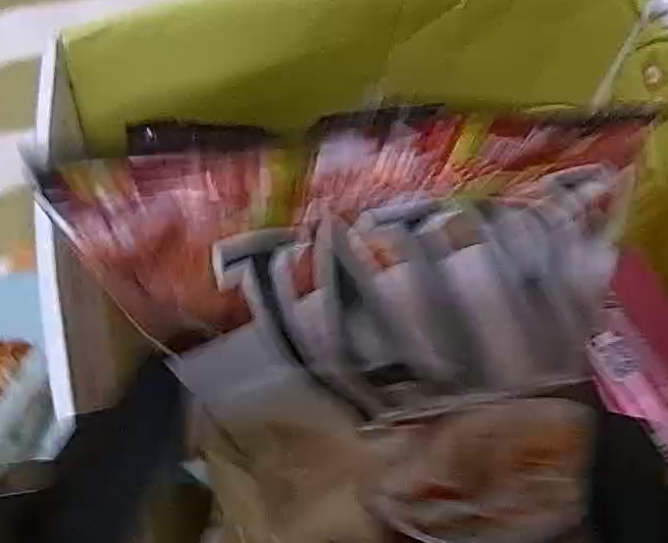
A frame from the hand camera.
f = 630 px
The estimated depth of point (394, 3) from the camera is 22.4 centimeters.
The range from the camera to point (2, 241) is 47.3 centimeters.
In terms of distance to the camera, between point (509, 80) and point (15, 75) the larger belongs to point (15, 75).
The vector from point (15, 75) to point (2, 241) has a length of 18.0 centimeters.
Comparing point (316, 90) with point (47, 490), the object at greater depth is point (316, 90).
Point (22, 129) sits 52.1 centimeters from the camera.
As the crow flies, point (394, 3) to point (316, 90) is 4.6 centimeters.
